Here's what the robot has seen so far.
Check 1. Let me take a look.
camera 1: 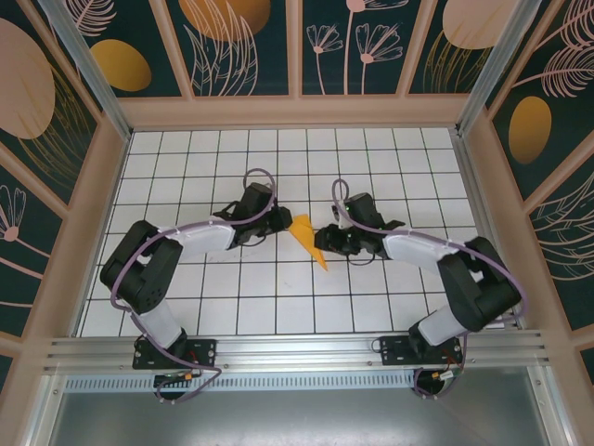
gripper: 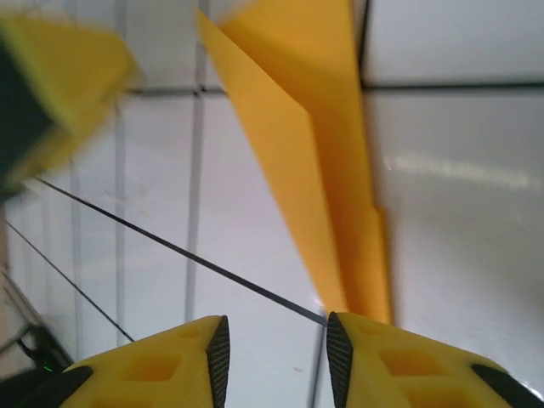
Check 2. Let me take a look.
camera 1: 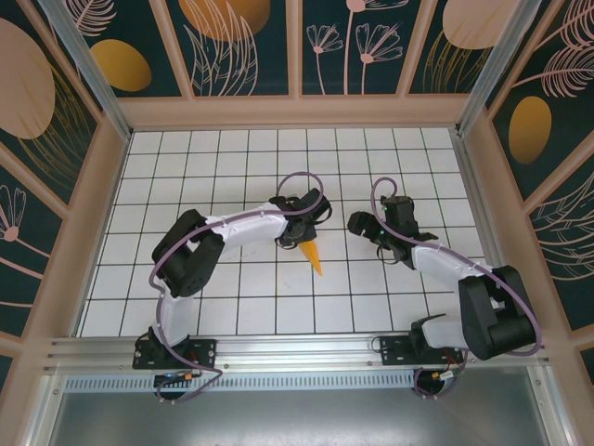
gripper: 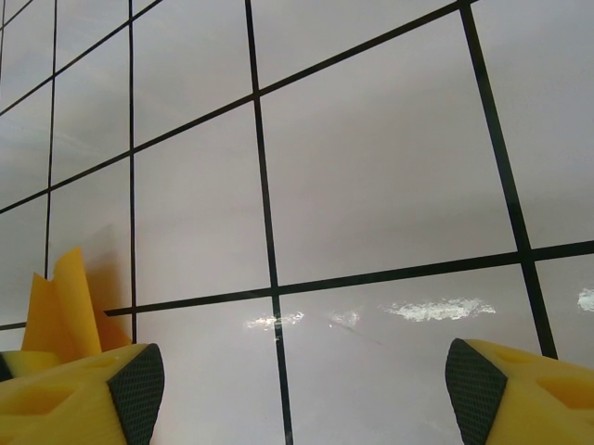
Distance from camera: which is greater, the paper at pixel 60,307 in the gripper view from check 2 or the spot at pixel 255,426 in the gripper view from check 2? The paper at pixel 60,307 in the gripper view from check 2.
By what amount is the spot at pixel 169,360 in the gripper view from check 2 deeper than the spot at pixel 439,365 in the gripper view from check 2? 66 millimeters.
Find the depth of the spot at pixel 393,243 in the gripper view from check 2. 144 millimeters.
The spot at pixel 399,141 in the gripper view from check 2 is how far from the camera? 147 millimeters.
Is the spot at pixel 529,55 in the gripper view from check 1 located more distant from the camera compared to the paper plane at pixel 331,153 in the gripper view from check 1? Nope.
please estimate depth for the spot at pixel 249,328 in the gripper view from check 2 172 millimeters.
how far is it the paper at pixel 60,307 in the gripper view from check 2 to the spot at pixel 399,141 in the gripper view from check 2 227 millimeters.
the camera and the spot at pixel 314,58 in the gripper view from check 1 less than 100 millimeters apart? Nope.
